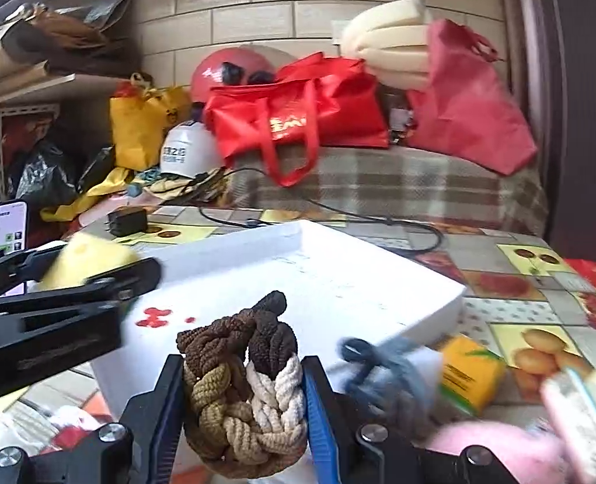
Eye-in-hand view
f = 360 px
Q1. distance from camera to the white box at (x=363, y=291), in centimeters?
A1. 37.8 centimeters.

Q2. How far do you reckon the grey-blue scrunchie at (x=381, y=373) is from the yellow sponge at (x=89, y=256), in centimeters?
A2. 17.0 centimeters.

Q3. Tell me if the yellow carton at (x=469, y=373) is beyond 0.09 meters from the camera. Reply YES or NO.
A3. YES.

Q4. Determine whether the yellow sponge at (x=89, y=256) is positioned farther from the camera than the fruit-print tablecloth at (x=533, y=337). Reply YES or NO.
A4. NO.

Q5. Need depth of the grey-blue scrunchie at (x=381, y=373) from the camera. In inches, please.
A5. 6.3 inches.

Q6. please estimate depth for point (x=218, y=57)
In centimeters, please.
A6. 85.5 centimeters.

